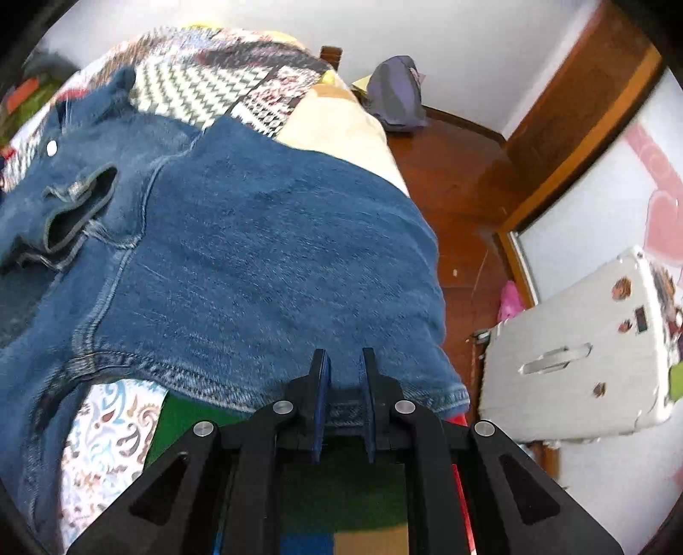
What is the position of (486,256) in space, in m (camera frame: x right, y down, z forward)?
(0.599, -0.132, 0.981)

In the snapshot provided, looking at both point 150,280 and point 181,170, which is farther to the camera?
point 181,170

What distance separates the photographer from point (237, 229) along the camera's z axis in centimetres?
14.1

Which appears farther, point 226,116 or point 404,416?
point 226,116

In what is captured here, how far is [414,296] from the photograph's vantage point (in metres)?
0.146

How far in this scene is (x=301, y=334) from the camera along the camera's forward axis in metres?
0.127

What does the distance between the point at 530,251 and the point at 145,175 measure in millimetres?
1192

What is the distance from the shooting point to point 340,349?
4.95 inches

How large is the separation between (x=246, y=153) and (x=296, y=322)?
4.93 inches

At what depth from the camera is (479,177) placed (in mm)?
1259

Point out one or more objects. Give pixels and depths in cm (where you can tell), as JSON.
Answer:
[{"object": "white cabinet", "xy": [576, 349]}, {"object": "sleeve", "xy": [255, 265], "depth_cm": 13.7}, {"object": "dark bag", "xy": [396, 94], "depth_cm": 106.4}]

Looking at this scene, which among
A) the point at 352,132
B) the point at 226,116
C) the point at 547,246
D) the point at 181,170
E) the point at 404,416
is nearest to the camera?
the point at 404,416

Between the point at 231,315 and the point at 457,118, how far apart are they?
2006 millimetres

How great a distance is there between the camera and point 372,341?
129 mm

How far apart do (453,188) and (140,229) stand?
129.8cm

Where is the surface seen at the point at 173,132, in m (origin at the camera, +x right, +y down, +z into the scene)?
(-0.172, -0.157, 0.189)

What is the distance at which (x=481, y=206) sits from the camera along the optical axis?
1.131m

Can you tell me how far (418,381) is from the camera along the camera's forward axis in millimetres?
125
